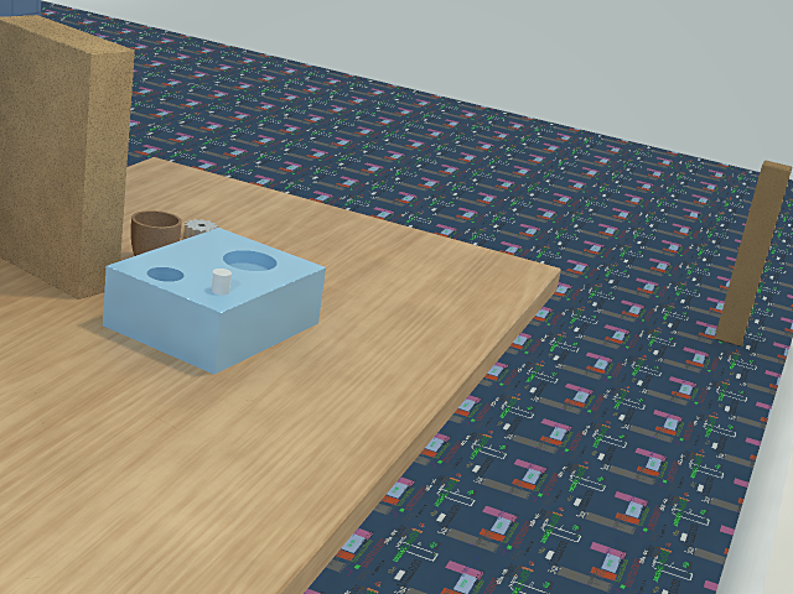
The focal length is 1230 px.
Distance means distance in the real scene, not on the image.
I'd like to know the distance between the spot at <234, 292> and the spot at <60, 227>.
Approximately 8 in.
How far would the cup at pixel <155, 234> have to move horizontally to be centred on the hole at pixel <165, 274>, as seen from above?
Approximately 7 in.
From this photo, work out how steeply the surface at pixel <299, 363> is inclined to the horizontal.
Approximately 0°.
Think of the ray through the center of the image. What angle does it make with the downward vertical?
Approximately 68°.
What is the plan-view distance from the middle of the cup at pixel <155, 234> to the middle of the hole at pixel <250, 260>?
Approximately 6 in.
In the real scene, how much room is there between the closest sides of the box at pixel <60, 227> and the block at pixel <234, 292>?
Approximately 2 in.
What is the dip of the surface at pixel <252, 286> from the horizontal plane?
Approximately 0°.
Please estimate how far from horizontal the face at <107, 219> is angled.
Approximately 90°.
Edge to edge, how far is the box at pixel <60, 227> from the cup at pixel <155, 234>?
Approximately 2 in.
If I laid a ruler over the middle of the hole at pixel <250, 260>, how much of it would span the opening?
Approximately 2 in.
